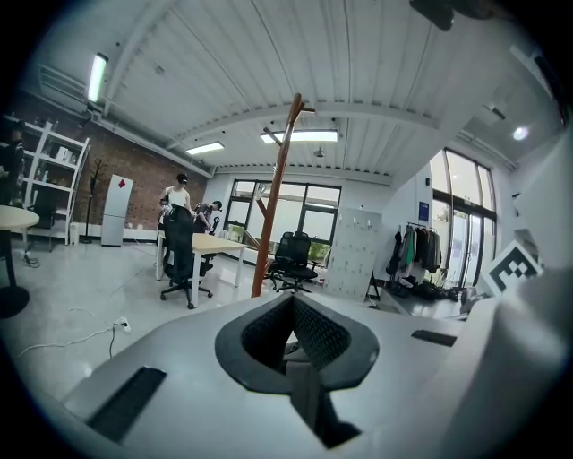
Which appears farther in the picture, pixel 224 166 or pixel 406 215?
pixel 224 166

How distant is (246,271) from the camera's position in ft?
9.950

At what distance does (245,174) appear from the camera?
419.8 cm

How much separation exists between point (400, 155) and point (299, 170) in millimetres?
2346

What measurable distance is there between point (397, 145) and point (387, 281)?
9.108 ft

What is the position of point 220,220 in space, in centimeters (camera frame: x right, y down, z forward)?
(-226.0, -23.2, 423.4)

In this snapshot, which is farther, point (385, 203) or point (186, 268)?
point (385, 203)

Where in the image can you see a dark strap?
(306, 398)

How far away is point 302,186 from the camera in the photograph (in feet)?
12.101

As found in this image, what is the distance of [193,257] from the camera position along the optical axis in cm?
127.7

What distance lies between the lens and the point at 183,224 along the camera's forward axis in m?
1.161

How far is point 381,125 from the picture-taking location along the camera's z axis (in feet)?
4.719

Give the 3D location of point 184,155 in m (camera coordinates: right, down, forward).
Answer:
(-3.135, -2.200, 3.209)

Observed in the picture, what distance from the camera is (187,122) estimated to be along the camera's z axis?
76.78 inches

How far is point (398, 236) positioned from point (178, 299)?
152.44 inches

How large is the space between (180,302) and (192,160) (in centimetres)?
417.3

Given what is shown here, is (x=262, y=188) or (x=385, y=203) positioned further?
(x=262, y=188)

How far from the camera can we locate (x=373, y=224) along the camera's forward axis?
2.384 meters
